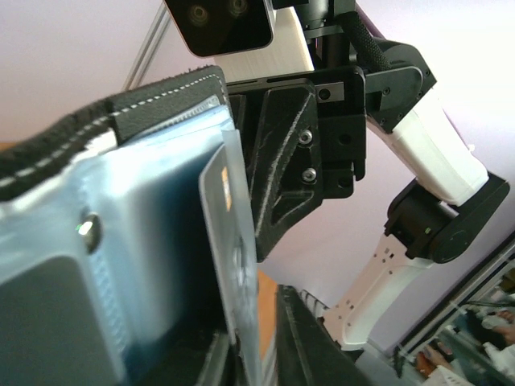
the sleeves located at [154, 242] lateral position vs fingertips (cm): 2.1 to the left
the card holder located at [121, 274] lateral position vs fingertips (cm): 2.4 to the left
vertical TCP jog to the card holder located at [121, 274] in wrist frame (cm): 3.3 up
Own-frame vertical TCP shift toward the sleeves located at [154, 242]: up
